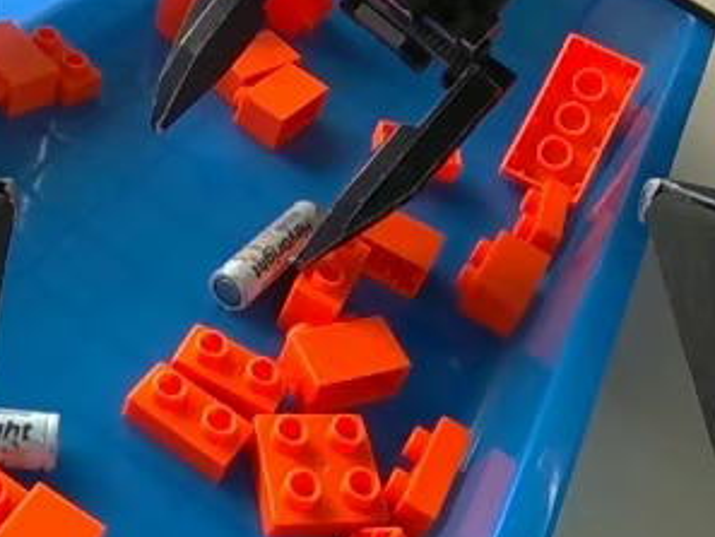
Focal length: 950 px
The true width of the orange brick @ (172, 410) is 1.6 cm.
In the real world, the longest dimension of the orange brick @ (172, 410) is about 2.9 cm.
